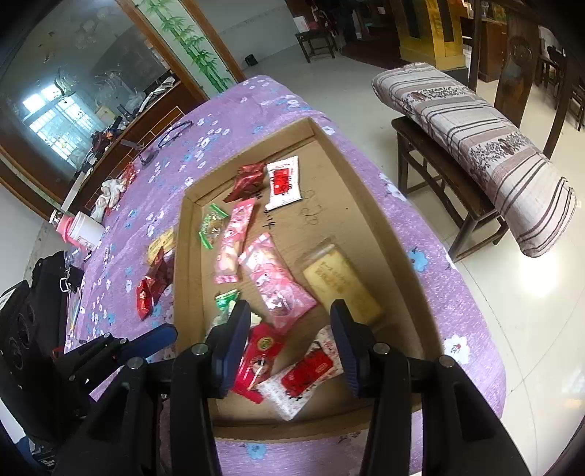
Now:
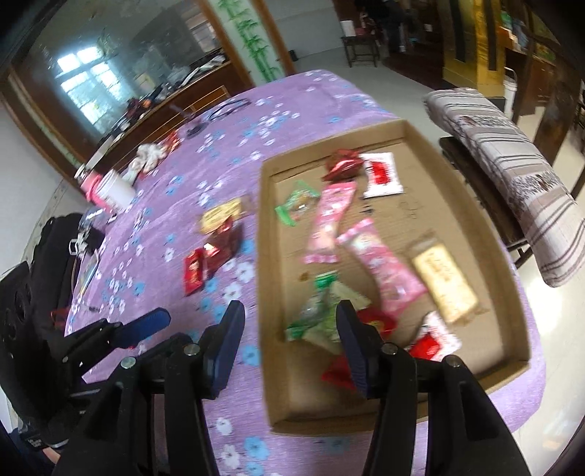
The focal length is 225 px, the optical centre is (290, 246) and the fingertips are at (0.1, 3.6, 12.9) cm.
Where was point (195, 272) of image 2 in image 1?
[143, 300]
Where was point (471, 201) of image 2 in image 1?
[370, 196]
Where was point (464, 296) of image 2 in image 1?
[361, 306]
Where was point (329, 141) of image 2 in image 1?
[237, 158]
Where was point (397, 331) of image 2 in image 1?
[290, 347]
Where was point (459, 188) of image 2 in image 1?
[357, 182]
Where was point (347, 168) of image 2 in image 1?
[245, 186]
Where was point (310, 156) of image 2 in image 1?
[226, 175]
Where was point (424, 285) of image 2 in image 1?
[314, 298]
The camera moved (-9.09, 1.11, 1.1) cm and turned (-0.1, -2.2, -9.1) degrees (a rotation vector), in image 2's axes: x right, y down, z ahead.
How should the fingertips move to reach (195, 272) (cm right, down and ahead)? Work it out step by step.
Match in image 1: (143, 300)
Lens distortion: too large to triangulate
Depth ≈ 26.1 cm
Right of the camera ≈ -11.8 cm
Down from the camera ≈ 3.3 cm
Offset = (right, down, depth) − fingertips = (-11.8, 3.3, 26.1) − (0.1, 3.6, 12.9) = (-11.9, -0.3, 13.2) cm
Between the fingers? no
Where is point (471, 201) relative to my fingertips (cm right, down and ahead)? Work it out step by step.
Match in image 1: (370, 196)
Lens distortion: too large to triangulate
Depth ≈ 15.2 cm
Right of the camera ≈ 16.3 cm
Down from the camera ≈ -4.0 cm
Offset = (right, down, depth) − fingertips = (16.3, -4.0, 15.2) − (0.1, 3.6, 12.9) = (16.2, -7.6, 2.3) cm
Between the fingers? no
